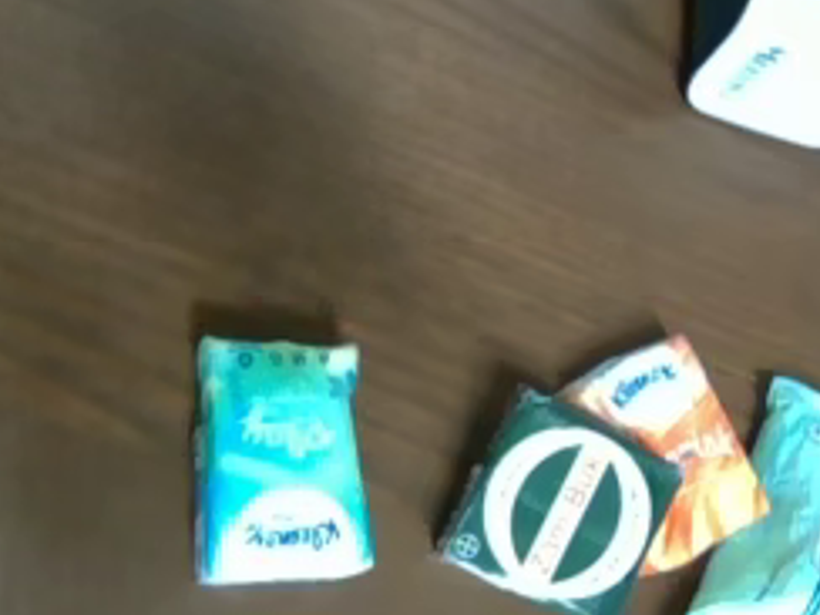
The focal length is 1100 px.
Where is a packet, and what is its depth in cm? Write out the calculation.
Position in the image: (650, 394)
Endpoints: (623, 358), (710, 547)
Apparent size = √((710 - 623)² + (547 - 358)²) = 208 px
Actual size ≈ 7.3 cm
Distance = focal length · actual size / apparent size = 1100 · 7.3 / 208 = 38.6 cm
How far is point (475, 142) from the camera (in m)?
0.42
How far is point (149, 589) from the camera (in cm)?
34.3
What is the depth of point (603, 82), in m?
0.45
